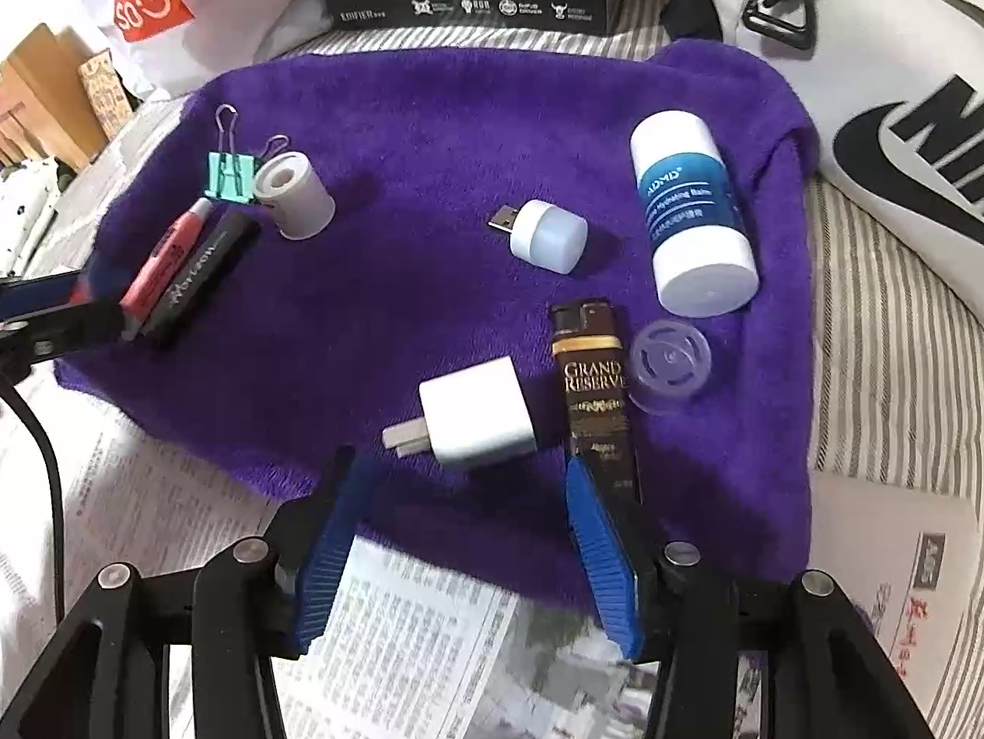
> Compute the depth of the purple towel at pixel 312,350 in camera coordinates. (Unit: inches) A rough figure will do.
Approx. 7 inches.
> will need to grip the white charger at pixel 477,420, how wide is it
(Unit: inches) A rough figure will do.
Approx. 1 inch.
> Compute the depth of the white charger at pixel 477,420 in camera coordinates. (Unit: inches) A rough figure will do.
Approx. 5 inches.
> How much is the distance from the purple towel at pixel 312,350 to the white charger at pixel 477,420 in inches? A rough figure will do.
Approx. 3 inches.
